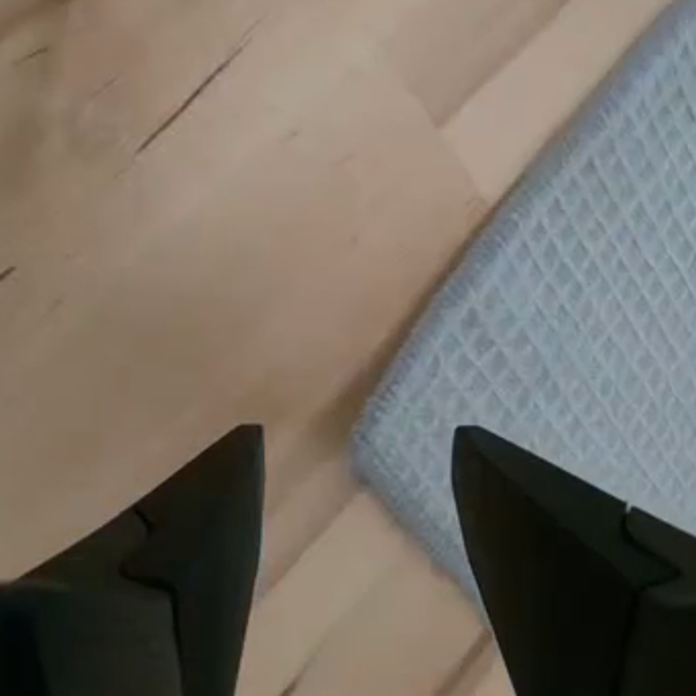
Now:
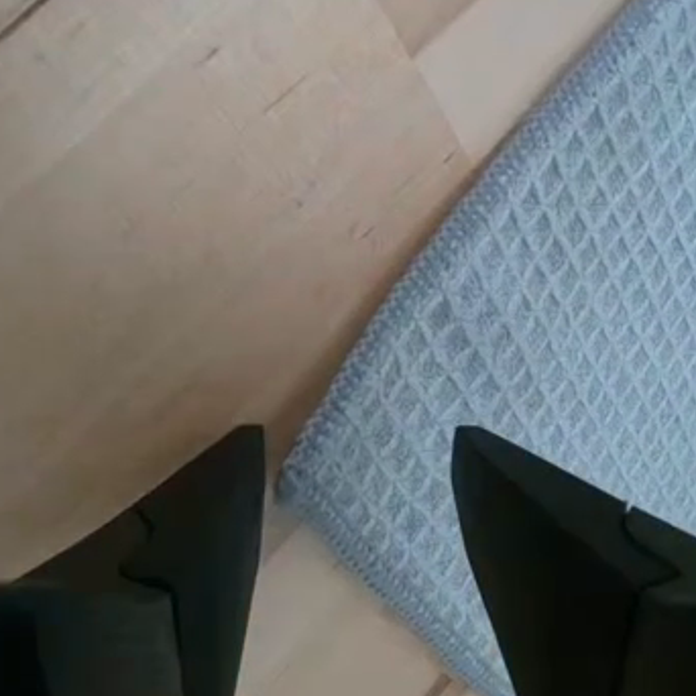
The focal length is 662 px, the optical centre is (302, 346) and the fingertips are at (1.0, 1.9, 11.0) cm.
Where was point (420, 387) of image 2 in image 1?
[455, 379]
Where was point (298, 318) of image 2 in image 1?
[356, 323]
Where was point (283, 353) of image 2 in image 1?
[345, 350]
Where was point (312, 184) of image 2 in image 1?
[364, 223]
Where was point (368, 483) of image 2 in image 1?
[417, 454]
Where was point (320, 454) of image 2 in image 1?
[378, 426]
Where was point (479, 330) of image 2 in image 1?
[501, 334]
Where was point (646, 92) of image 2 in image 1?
[631, 144]
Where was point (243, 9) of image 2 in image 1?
[315, 103]
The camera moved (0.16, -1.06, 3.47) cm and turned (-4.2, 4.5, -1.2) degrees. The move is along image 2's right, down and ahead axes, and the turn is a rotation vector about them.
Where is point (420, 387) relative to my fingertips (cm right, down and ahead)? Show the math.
Match in image 1: (455, 379)
Lens distortion: small
With the camera's turn undone = (455, 379) rotated by (4.2, -4.5, 1.2) degrees = (401, 333)
Shift in y = 333 - 387 = -54 px
Pixels from centre = 333 - 346 = -13 px
Depth = (focal length * move down - pixels from centre * move ahead) / shift = (662 * (-1.06) - (-13) * 3.47) / (-54) = (-701.72 - (-45.11)) / (-54) = -656.61 / (-54) = 12.2 cm
Right of the camera = (x - centre x) * depth / focal length = (420 - 302) * 12.2 / 662 = 2.2 cm
Down from the camera = (y - centre y) * depth / focal length = (387 - 346) * 12.2 / 662 = 0.8 cm
From the fingertips = (right, down, depth) - fingertips = (2.2, 0.8, 12.2) - (1.0, 1.9, 11.0) = (1.2, -1.1, 1.2) cm
Between the fingers? no
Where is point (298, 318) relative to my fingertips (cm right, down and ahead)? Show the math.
Match in image 1: (356, 323)
Lens distortion: small
With the camera's turn undone = (356, 323) rotated by (4.2, -4.5, 1.2) degrees = (305, 275)
Shift in y = 275 - 318 = -43 px
Pixels from centre = 275 - 346 = -71 px
Depth = (focal length * move down - pixels from centre * move ahead) / shift = (662 * (-1.06) - (-71) * 3.47) / (-43) = (-701.72 - (-246.37)) / (-43) = -455.35 / (-43) = 10.6 cm
Right of the camera = (x - centre x) * depth / focal length = (298 - 302) * 10.6 / 662 = -0.1 cm
Down from the camera = (y - centre y) * depth / focal length = (318 - 346) * 10.6 / 662 = -0.4 cm
From the fingertips = (right, down, depth) - fingertips = (-0.1, -0.4, 10.6) - (1.0, 1.9, 11.0) = (-1.1, -2.3, -0.4) cm
Between the fingers? no
